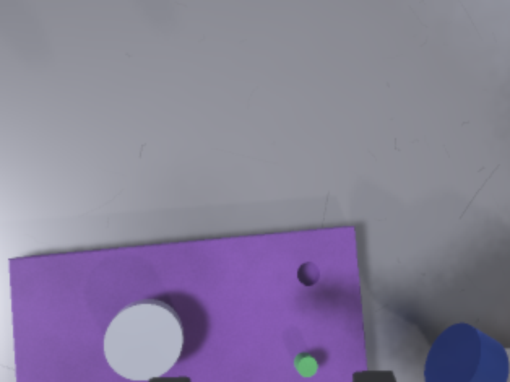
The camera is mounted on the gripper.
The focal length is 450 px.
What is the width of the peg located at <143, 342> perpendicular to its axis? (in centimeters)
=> 2.6 cm
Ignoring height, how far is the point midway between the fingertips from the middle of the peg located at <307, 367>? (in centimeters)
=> 2.7 cm
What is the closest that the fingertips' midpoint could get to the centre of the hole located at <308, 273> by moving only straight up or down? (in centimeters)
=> 3.3 cm
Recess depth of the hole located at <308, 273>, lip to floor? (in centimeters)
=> 0.5 cm
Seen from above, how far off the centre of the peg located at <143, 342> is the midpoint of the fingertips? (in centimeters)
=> 3.6 cm
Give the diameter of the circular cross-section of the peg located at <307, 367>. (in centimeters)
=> 0.8 cm
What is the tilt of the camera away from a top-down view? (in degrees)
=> 9 deg
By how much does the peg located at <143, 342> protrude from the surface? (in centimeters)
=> 1.0 cm
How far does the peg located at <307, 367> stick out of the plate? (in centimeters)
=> 0.7 cm
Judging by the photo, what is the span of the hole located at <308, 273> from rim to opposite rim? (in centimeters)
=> 0.9 cm
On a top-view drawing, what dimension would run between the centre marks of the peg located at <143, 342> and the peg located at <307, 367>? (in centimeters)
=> 6.1 cm
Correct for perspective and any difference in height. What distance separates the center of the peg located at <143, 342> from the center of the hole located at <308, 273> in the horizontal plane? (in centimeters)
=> 6.5 cm
